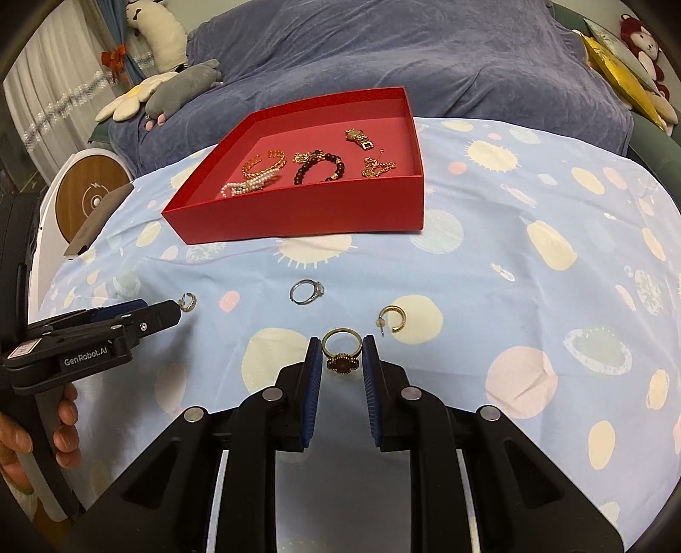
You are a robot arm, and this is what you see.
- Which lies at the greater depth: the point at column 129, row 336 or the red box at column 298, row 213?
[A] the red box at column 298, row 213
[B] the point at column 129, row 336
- A
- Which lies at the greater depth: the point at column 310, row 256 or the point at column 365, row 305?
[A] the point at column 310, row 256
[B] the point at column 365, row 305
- A
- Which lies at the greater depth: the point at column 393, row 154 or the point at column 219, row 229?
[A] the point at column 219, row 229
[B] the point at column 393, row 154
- B
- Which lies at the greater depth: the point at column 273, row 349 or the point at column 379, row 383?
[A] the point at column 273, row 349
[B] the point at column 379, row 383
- A
